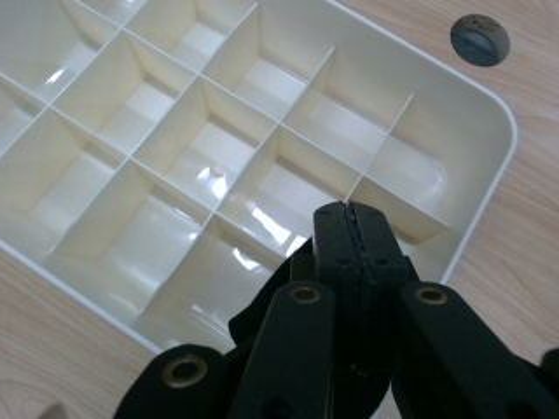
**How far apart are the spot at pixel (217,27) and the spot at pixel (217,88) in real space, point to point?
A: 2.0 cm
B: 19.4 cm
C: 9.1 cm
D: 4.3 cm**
C: 9.1 cm

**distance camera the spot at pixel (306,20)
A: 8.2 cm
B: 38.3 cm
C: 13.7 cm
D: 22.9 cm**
D: 22.9 cm

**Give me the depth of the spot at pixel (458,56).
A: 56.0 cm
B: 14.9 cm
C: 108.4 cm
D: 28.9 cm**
D: 28.9 cm

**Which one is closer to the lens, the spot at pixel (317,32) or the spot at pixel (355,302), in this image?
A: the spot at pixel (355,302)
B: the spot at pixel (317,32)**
A: the spot at pixel (355,302)

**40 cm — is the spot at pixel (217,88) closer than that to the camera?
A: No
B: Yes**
B: Yes

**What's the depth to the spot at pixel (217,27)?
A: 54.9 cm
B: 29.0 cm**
B: 29.0 cm

